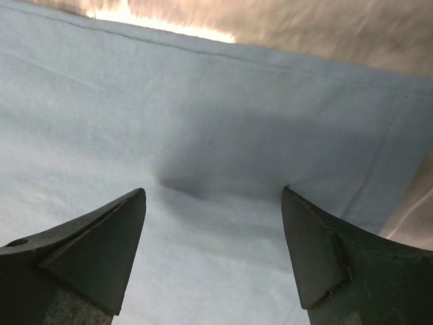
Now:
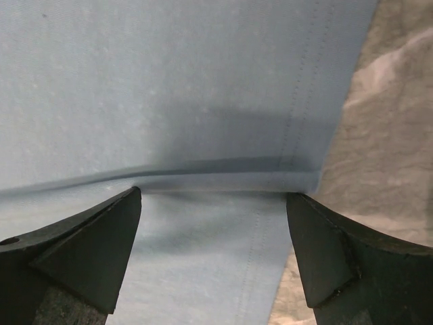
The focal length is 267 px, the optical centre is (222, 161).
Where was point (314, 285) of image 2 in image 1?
on the gripper
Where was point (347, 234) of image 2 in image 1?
on the gripper
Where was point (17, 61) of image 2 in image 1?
hidden
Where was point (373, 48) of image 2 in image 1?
hidden
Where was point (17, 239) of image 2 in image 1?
on the gripper
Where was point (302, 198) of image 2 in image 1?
on the gripper
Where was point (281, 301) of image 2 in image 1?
out of view
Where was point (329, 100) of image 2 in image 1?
hidden
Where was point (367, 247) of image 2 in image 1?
on the gripper
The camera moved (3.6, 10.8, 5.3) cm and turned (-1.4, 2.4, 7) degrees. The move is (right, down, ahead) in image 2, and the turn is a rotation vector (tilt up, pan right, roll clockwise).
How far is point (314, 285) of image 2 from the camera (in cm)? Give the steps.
Same point in image 1: it moves with the camera, so can't triangulate
Estimated depth ≈ 10.2 cm
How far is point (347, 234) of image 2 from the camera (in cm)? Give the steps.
Same point in image 1: it moves with the camera, so can't triangulate
Estimated depth ≈ 8.2 cm
